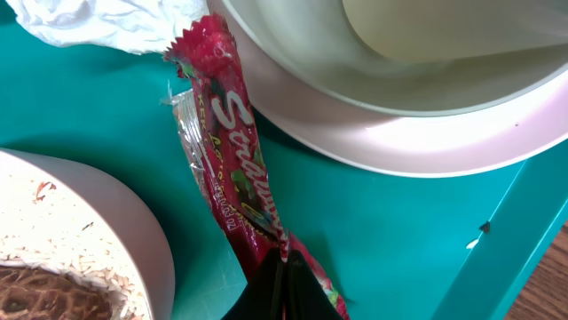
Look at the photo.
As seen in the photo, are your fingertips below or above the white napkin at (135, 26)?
below
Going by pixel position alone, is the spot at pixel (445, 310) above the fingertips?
no
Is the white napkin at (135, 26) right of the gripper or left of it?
left
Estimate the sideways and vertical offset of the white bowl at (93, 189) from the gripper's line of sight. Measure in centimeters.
left 5.8 cm, up 2.5 cm
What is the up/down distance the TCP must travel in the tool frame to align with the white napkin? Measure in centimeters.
up 7.1 cm
